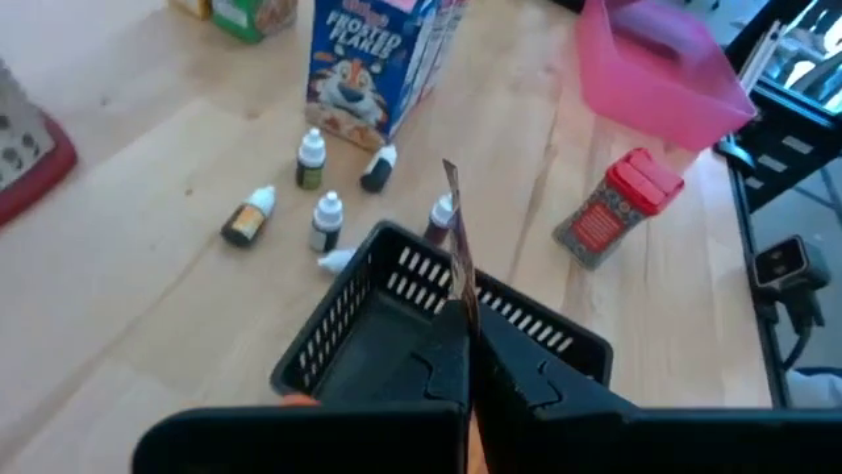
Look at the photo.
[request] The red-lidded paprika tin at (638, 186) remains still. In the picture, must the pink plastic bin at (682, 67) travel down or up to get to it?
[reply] down
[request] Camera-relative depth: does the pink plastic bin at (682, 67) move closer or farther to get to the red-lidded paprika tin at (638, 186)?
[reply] closer
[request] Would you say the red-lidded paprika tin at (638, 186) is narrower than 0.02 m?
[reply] nope
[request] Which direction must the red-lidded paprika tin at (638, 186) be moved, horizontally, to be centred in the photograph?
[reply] left
